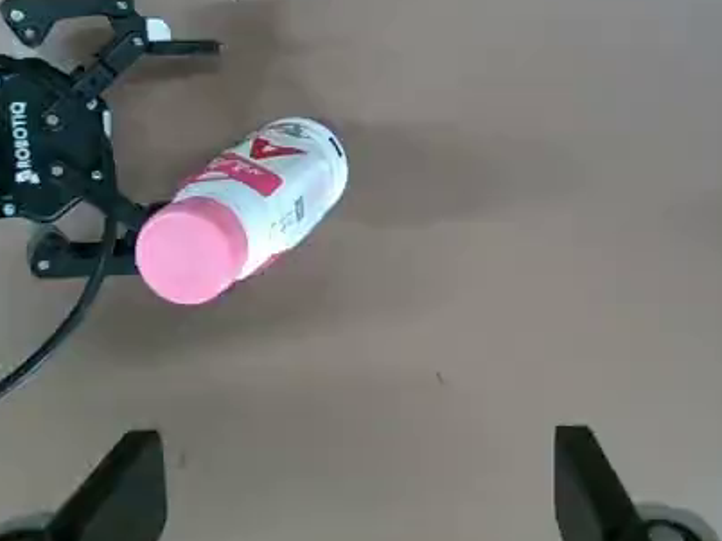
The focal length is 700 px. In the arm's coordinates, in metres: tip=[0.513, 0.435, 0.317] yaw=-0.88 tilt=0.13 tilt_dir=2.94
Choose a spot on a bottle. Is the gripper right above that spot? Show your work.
Bottle: pixel (259, 198)
Going straight down, the gripper lands at: (439, 182)
Error right in the image ≈ -0.066 m
Error up in the image ≈ 0.024 m (measured in the arm's xy plane; from this camera angle, the point appears below the landing spot)
Image right, in the arm's axes = (cos(yaw), sin(yaw)) = (cos(-0.88), sin(-0.88)) = (0.637, -0.771)
Image up, in the arm's axes = (-sin(yaw), cos(yaw)) = (0.771, 0.637)
Move = error right × image right + error up × image up = -0.066 × (0.637, -0.771) + 0.024 × (0.771, 0.637) = (-0.024, 0.066) m
Goal = tip + move = (0.513, 0.435) + (-0.024, 0.066) = (0.489, 0.501) m
Length of the move = √((-0.024)² + 0.066²) = 0.070 m
Lined up (within 0.02 m)? 0.070 ≥ 0.02, so no
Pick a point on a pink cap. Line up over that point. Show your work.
Pink cap: pixel (191, 247)
Going straight down, the gripper lands at: (439, 182)
Error right in the image ≈ -0.080 m
Error up in the image ≈ 0.014 m (measured in the arm's xy plane; from this camera angle, the point appears below the landing spot)
Image right, in the arm's axes = (cos(yaw), sin(yaw)) = (cos(-0.88), sin(-0.88)) = (0.637, -0.771)
Image up, in the arm's axes = (-sin(yaw), cos(yaw)) = (0.771, 0.637)
Move = error right × image right + error up × image up = -0.080 × (0.637, -0.771) + 0.014 × (0.771, 0.637) = (-0.040, 0.071) m
Goal = tip + move = (0.513, 0.435) + (-0.040, 0.071) = (0.473, 0.506) m
Length of the move = √((-0.040)² + 0.071²) = 0.081 m
Lined up before moving (within 0.02 m)? 0.081 ≥ 0.02, so no
